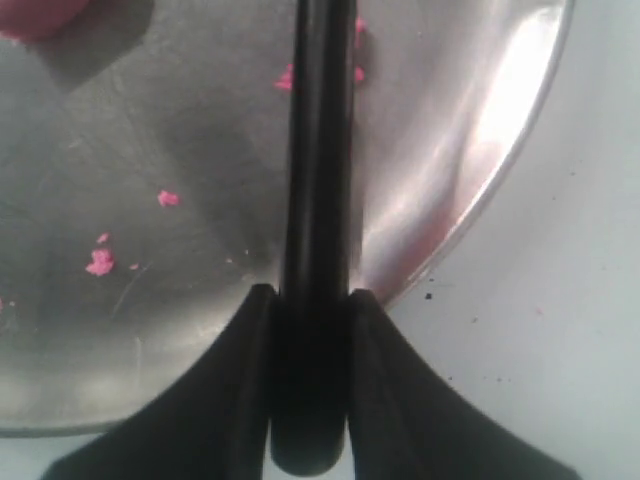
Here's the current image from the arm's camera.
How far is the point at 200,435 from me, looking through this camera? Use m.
0.066 metres.
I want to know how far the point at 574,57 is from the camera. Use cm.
15.5 centimetres.
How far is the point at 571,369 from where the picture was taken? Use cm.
16.9 centimetres.
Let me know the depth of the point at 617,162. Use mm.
162 millimetres.
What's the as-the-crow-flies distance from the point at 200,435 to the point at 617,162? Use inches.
6.1 inches.
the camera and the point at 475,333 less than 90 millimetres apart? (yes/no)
No.
